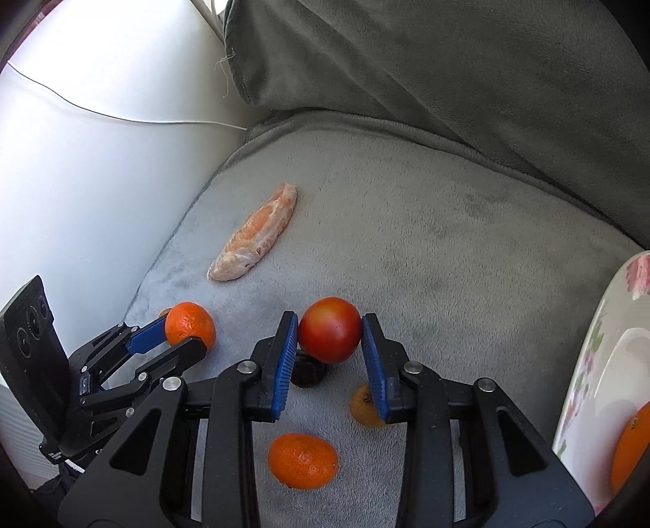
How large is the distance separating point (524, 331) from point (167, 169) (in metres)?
0.381

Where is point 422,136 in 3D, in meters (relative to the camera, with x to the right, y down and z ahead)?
(0.084, -0.105, 0.190)

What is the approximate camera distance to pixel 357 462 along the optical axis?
4.08 inches

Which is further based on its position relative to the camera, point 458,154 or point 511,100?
point 458,154

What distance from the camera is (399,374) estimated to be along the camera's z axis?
76 millimetres

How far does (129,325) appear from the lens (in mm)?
244

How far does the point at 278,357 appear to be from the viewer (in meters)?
0.085

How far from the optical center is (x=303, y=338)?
116 mm

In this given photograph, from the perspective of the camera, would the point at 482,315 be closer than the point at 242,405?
No

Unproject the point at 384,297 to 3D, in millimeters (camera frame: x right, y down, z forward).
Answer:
(35, 24, 146)

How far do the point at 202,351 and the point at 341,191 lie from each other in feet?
0.527

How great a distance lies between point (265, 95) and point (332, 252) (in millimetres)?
208

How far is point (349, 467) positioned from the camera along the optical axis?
0.104 meters

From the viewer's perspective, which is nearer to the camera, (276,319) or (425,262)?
(425,262)

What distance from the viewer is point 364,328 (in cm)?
11.4

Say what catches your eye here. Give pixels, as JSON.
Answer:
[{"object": "flowered plate", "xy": [601, 353]}, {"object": "orange fruit", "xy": [632, 447]}]

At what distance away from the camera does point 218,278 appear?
201 mm

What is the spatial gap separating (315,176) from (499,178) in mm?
158
